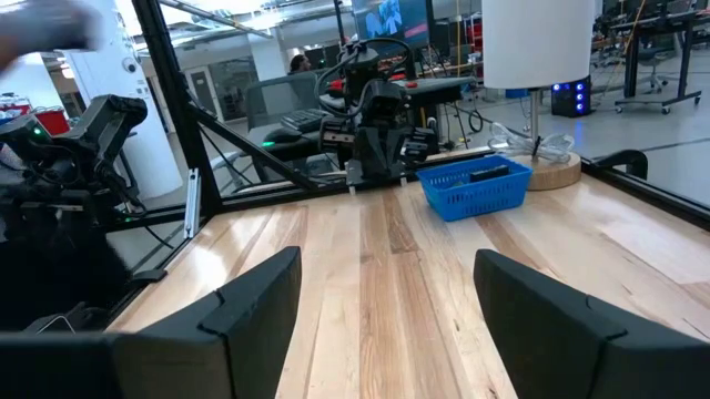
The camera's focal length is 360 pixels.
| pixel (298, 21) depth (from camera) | 385.2 cm |
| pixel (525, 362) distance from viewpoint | 8.0 cm |
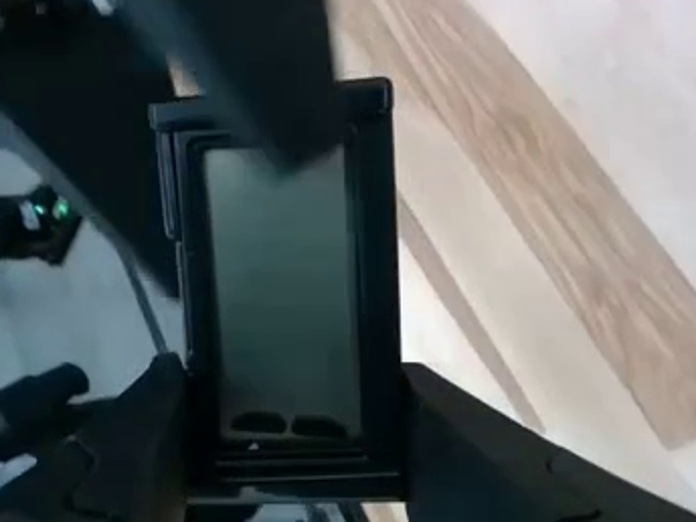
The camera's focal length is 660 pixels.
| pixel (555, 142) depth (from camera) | 31.5 cm |
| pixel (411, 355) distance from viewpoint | 38.0 cm |
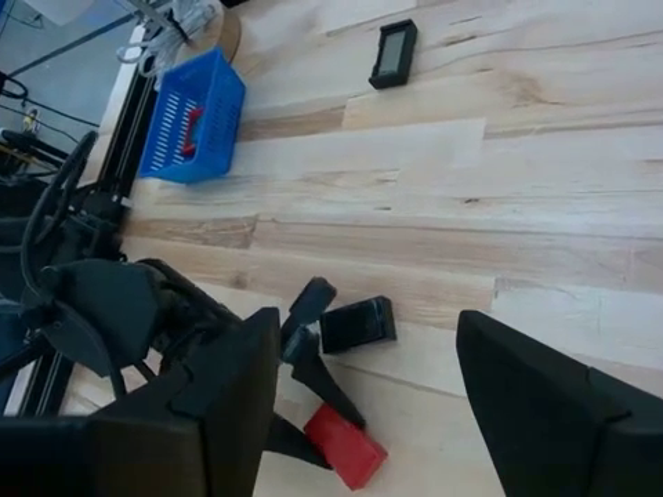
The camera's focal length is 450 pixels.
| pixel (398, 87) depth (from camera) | 43.3 cm |
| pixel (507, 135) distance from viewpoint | 35.5 cm |
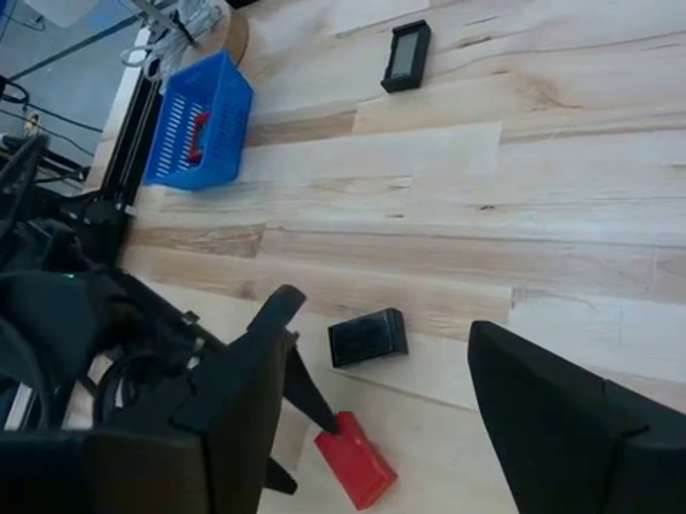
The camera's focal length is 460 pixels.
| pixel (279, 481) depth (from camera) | 34.4 cm |
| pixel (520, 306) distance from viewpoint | 32.2 cm |
